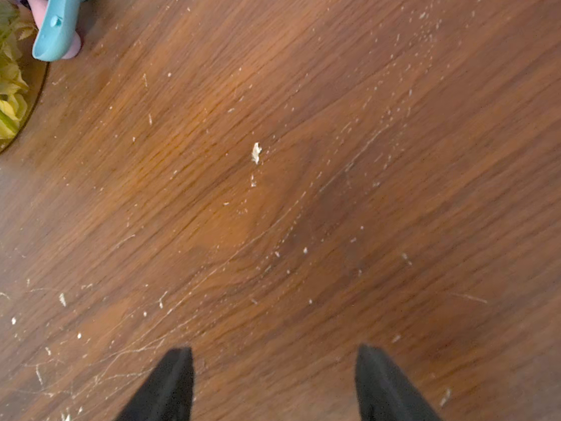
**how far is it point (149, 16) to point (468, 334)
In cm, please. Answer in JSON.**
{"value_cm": 26.4}

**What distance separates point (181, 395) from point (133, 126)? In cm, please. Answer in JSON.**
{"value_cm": 18.5}

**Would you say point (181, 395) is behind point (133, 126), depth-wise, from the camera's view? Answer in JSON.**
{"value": false}

